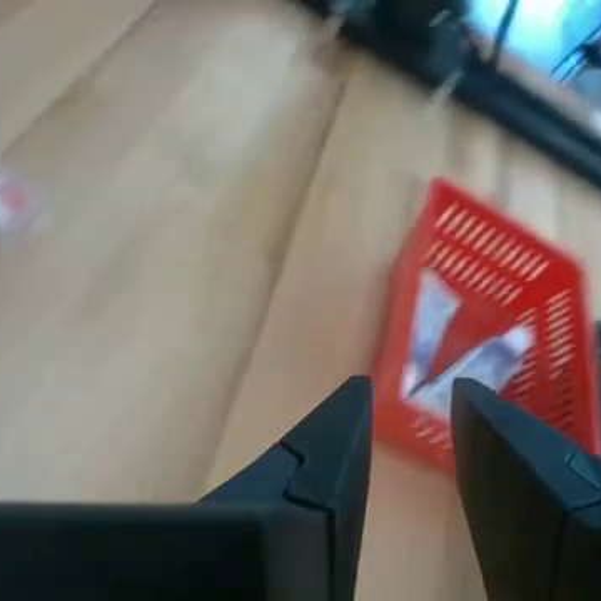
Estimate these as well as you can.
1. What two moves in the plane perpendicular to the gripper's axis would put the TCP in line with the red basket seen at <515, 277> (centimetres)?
right: 7.9 and down: 5.1
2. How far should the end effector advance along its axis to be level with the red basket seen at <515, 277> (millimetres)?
233
